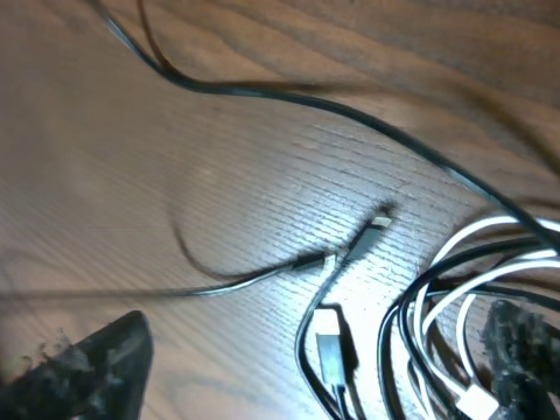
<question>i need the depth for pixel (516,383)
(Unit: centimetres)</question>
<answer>7.9 cm.</answer>
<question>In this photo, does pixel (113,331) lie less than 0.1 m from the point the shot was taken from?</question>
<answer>Yes.</answer>
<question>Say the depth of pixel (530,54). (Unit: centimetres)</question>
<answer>13.3 cm.</answer>
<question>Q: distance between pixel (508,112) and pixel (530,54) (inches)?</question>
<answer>0.9 in.</answer>
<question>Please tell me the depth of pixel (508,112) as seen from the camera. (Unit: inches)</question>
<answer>5.5 in.</answer>
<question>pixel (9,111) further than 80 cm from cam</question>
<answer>No.</answer>
